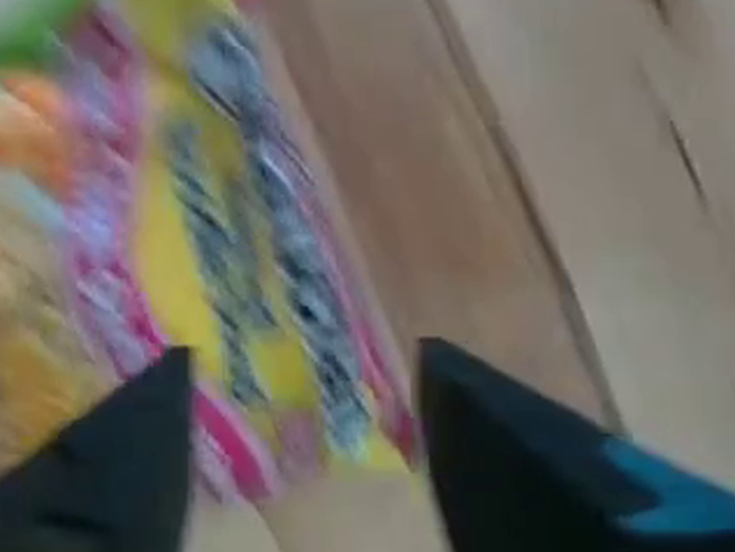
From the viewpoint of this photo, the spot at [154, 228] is 19.0 centimetres away.
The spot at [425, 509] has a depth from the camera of 20.6 centimetres.
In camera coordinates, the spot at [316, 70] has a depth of 18.4 centimetres.
